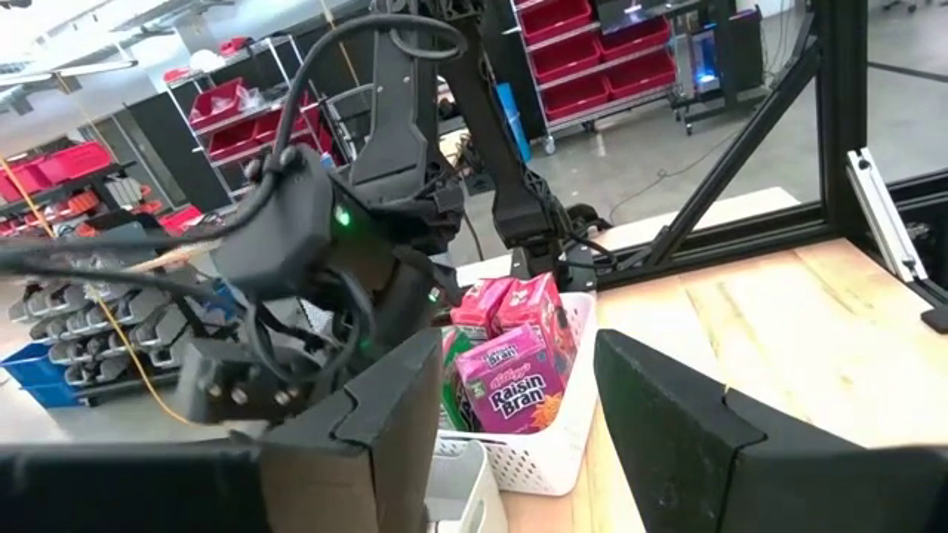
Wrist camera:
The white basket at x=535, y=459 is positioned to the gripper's right.
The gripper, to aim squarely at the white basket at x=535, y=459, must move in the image down.
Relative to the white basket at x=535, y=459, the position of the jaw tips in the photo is higher.
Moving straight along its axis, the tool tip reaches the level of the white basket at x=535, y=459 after 212 millimeters.
